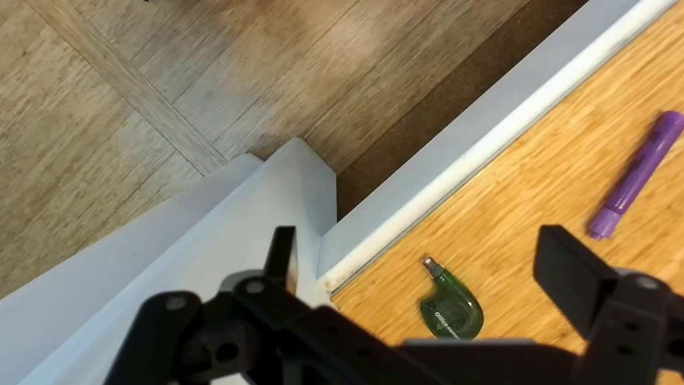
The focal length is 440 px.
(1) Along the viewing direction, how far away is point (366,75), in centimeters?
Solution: Roughly 113.8 centimeters from the viewpoint.
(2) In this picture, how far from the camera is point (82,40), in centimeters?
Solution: Looks like 109.9 centimeters.
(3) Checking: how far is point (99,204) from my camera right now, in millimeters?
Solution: It's 1193 millimeters away.
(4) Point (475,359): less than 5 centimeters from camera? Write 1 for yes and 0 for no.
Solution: 0
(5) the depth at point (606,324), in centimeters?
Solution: Depth: 9.3 centimeters.
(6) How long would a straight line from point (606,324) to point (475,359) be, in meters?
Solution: Somewhere around 0.029 meters.
